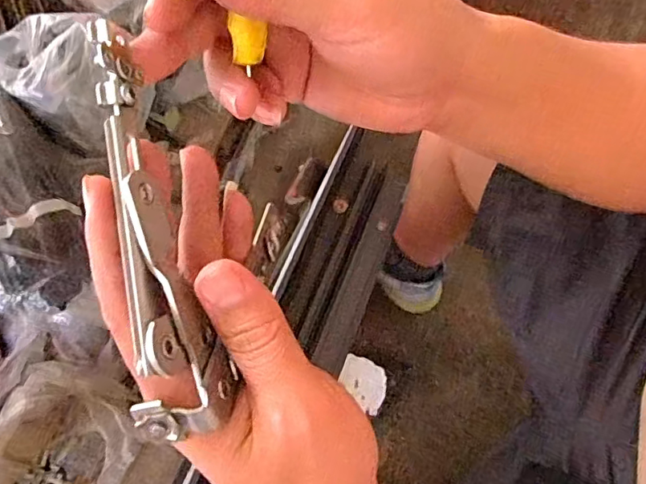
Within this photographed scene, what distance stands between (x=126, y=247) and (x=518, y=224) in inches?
15.19

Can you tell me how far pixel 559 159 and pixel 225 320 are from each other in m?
0.227

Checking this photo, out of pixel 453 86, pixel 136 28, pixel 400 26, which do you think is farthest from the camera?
pixel 136 28

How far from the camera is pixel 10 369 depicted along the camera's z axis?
30.71 inches

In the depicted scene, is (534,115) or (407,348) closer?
(534,115)

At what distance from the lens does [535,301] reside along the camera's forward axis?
0.501 m

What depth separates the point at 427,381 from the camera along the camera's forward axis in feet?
2.887

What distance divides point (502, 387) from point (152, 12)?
2.755 feet

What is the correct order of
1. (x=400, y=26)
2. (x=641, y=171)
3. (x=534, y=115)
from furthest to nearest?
(x=641, y=171)
(x=534, y=115)
(x=400, y=26)

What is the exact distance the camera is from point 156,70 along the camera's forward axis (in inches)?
8.58

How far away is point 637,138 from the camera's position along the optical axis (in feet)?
1.052

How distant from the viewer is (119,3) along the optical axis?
2.548ft

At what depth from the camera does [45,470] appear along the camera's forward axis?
73.6cm

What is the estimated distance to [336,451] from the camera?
19.9 cm

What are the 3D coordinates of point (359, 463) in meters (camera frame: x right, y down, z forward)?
(0.014, 0.087, 0.209)

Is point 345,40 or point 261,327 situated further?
point 345,40

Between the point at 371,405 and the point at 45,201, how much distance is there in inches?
22.17

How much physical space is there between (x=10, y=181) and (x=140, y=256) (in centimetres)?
51.1

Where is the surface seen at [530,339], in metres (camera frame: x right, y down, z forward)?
(0.192, 0.091, 0.506)

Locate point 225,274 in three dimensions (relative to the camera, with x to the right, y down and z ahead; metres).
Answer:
(-0.036, 0.012, 0.189)

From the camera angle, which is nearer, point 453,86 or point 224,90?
point 224,90

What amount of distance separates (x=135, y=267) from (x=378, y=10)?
13.9 centimetres

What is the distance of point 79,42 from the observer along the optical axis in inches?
25.91
